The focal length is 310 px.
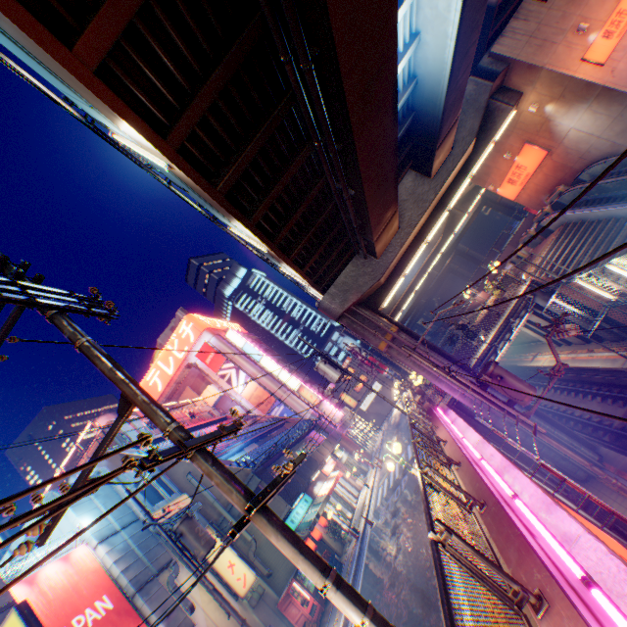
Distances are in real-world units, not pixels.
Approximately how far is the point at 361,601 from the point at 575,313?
73.8ft

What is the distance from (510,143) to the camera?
22.2 metres

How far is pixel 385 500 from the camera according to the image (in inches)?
763

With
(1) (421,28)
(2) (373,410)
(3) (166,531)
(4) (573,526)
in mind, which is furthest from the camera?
(2) (373,410)

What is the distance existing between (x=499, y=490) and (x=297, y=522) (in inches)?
639

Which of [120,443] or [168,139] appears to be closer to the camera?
[168,139]

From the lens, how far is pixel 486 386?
36.7 feet

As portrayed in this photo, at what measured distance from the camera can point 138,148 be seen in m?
6.57

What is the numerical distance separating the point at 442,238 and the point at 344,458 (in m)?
24.9

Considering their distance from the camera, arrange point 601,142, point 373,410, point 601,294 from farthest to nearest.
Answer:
1. point 373,410
2. point 601,142
3. point 601,294

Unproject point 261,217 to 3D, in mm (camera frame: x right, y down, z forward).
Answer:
(-1567, -2886, 9375)

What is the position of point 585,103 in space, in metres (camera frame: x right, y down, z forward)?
(14.76, -11.41, 17.02)

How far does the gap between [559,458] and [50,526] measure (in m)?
19.0

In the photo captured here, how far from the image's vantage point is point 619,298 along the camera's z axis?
50.7 feet

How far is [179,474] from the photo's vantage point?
2055cm

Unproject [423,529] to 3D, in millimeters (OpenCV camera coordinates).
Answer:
(3972, 7784, 11297)

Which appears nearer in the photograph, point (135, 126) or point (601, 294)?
point (135, 126)

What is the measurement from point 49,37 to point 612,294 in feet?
73.0

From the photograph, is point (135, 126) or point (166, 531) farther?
point (166, 531)

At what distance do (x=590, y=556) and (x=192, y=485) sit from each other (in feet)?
69.4

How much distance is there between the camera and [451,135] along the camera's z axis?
16.3 m

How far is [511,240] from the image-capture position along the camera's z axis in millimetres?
34125

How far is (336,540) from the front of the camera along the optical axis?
69.6 ft
